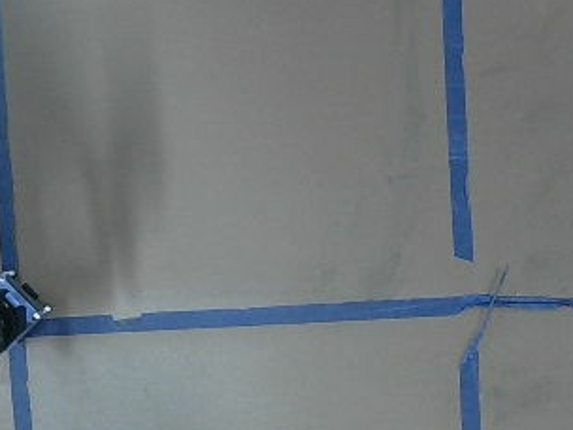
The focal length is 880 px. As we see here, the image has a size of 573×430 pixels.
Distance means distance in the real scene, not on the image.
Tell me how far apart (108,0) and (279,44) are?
0.093m

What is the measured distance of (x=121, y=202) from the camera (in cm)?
46.9

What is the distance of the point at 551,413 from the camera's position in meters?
0.448

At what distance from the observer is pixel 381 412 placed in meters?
0.456

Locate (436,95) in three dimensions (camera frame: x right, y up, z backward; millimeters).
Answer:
(77, 61, -454)

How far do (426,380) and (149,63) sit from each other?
0.221 meters

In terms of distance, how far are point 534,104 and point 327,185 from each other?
0.113 metres

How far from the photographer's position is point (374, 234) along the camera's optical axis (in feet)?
1.498

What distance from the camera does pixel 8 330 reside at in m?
0.436

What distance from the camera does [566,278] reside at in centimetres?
44.7

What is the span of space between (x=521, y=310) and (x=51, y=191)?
0.838 feet

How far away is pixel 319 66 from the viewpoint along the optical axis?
1.507 ft

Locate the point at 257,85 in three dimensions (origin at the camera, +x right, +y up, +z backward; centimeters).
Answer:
(-1.5, 6.7, -46.2)

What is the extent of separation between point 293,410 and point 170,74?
0.188 m

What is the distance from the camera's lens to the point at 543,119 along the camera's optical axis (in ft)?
1.471

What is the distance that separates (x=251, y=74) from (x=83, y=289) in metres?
0.145

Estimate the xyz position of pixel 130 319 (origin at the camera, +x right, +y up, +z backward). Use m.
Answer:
(-0.083, -0.056, -0.469)

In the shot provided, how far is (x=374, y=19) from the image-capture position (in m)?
0.457
